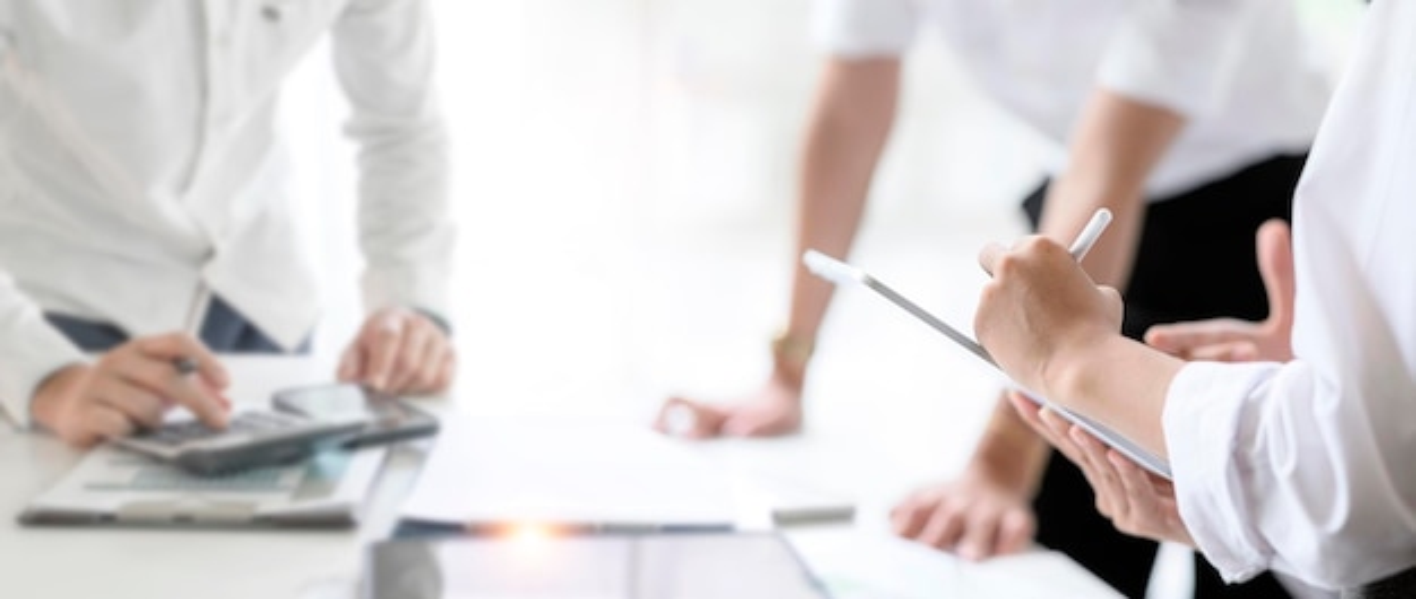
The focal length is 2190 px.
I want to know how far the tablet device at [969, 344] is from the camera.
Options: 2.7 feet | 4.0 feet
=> 4.0 feet
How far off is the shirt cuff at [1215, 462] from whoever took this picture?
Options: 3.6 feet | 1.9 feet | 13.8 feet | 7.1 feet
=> 3.6 feet
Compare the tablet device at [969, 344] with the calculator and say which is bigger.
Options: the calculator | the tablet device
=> the tablet device
